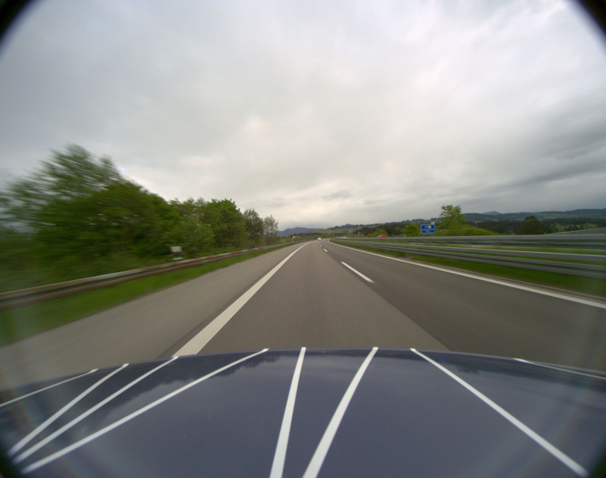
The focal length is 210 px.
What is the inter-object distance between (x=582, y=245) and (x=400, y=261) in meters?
7.72

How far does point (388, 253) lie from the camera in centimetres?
1773

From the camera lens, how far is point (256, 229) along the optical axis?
170ft

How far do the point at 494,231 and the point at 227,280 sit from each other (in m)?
55.4

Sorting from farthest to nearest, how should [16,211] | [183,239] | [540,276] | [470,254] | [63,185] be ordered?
[183,239], [63,185], [16,211], [470,254], [540,276]

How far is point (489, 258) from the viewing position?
28.1ft

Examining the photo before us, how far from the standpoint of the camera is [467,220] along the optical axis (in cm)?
5450

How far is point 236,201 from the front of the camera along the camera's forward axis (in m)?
36.0

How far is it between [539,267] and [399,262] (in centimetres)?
737

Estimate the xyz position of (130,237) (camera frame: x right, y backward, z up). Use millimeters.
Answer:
(-15349, -18826, 342)

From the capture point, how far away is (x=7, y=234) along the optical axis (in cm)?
1139

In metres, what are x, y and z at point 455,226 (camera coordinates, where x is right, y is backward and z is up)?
(34.54, -48.66, 3.28)

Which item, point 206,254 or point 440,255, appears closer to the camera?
point 440,255

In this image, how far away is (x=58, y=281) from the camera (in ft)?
33.3

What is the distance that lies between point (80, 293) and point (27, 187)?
13362 mm

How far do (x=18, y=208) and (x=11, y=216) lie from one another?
0.99 meters

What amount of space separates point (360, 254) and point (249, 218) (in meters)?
37.4

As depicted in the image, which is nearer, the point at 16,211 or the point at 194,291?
the point at 194,291

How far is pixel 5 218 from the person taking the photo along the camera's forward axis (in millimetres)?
10850

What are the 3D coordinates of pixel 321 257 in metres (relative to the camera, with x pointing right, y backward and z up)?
(1.48, -18.15, -1.39)

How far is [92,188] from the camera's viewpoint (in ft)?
41.7

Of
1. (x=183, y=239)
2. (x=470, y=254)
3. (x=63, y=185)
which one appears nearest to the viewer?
(x=470, y=254)

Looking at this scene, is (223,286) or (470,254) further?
(470,254)
